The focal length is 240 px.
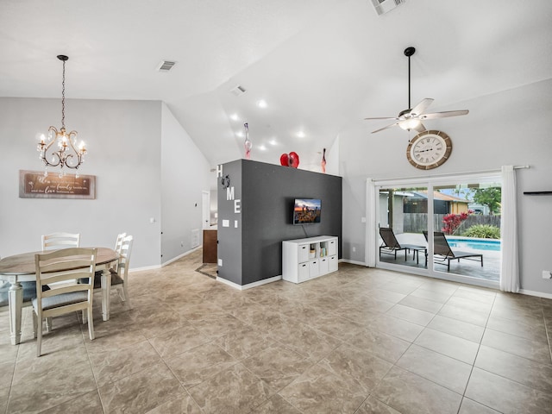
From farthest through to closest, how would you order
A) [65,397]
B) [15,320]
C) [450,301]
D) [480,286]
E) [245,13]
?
[480,286] > [450,301] > [245,13] > [15,320] > [65,397]

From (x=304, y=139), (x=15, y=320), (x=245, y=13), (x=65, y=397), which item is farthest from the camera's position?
(x=304, y=139)

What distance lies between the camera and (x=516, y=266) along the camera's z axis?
3998mm

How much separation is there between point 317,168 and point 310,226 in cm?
359

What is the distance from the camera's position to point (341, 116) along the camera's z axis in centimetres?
573

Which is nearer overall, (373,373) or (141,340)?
(373,373)

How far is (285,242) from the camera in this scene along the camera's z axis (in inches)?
189

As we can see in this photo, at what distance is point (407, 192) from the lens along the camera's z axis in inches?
215

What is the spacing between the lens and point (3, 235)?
4.28 metres

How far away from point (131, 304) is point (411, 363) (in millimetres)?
3579

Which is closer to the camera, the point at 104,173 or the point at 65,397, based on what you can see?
the point at 65,397

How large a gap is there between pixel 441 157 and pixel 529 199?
1.48 m

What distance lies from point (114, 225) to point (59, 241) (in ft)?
3.89

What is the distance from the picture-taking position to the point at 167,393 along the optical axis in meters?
1.81

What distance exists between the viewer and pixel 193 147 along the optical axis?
25.7 ft

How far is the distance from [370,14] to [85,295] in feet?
16.4

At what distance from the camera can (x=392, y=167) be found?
17.9 feet

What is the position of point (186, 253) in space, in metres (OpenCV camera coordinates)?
(-2.71, 1.40, 7.25)

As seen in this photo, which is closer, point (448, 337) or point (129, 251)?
point (448, 337)

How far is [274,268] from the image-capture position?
474 cm

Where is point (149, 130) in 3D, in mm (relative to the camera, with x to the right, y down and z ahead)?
(-2848, -1720, 5395)

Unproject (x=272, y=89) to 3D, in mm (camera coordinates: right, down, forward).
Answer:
(-64, -2479, 5039)

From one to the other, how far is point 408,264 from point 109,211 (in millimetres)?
6660
